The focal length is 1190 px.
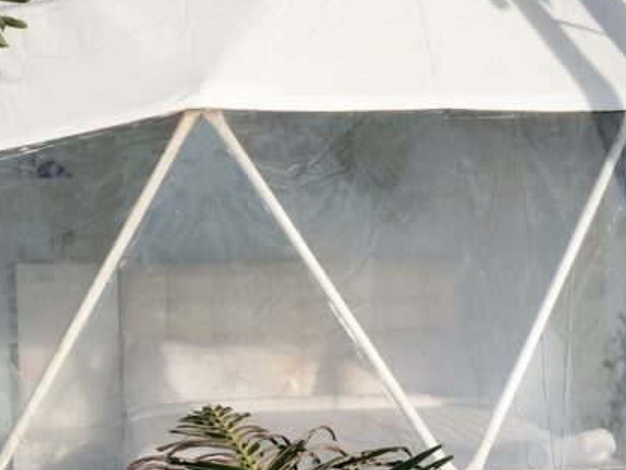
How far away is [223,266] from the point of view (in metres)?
4.14

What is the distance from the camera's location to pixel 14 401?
13.4 feet

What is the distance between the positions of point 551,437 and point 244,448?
5.20ft

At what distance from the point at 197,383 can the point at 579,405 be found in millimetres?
1352

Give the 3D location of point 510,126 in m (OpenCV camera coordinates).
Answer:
(0.71, -0.39, 4.38)

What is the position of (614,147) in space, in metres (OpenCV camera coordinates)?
(1.10, -0.32, 4.42)

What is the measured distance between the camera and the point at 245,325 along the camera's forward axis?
4.14 metres

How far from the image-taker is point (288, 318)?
414 cm

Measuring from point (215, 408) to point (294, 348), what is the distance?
30.7 inches

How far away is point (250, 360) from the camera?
4148 mm

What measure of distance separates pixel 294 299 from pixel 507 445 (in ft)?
2.94

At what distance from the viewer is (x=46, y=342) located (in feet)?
13.6

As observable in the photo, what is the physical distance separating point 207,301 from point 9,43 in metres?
1.34

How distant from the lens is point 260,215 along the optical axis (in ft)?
13.7

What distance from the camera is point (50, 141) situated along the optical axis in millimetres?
4242

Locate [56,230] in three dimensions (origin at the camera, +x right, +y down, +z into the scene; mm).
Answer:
(-905, -14, 4234)

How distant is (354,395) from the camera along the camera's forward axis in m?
4.11

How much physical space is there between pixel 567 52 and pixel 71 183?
1.87 meters
